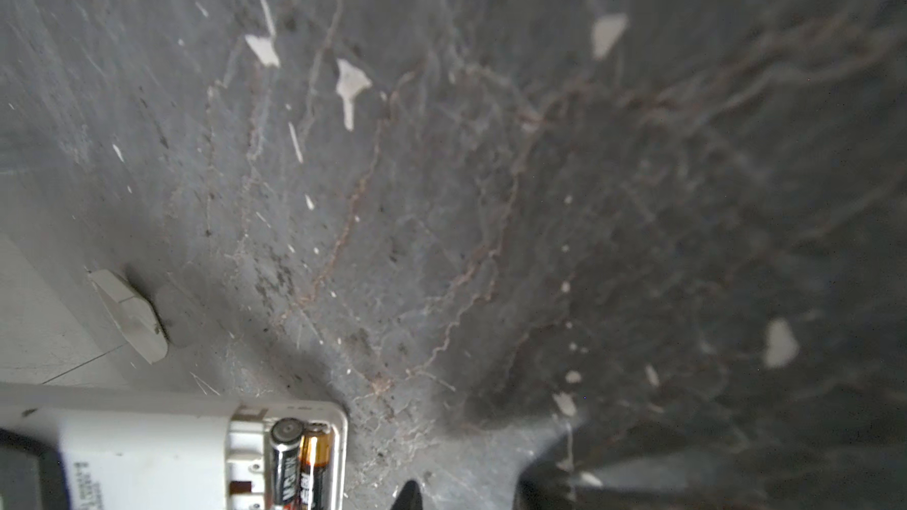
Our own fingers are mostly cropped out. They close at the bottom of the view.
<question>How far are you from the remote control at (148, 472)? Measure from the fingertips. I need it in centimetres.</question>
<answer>10.3</answer>
